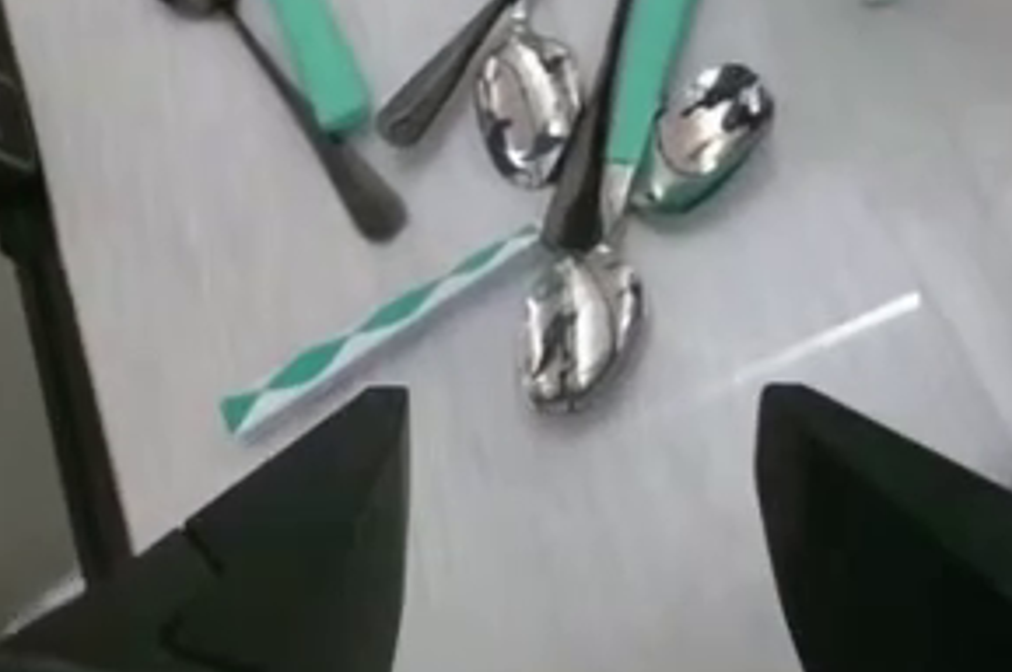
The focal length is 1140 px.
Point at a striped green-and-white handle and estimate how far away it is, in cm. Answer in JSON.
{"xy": [320, 365], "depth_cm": 37.5}
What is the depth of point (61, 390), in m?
0.407
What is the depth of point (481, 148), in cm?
39.0
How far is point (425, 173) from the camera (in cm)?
39.3
